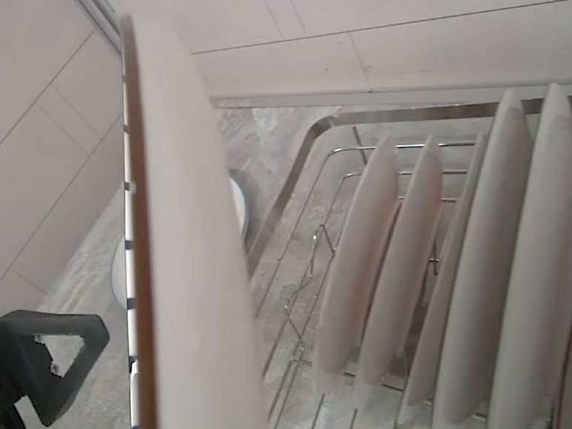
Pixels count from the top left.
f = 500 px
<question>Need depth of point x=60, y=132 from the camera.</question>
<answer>75.9 centimetres.</answer>
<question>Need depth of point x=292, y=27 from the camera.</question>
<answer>64.6 centimetres.</answer>
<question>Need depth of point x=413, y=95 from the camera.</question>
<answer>62.0 centimetres.</answer>
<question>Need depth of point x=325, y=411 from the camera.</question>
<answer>42.6 centimetres.</answer>
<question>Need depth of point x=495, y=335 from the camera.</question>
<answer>25.1 centimetres.</answer>
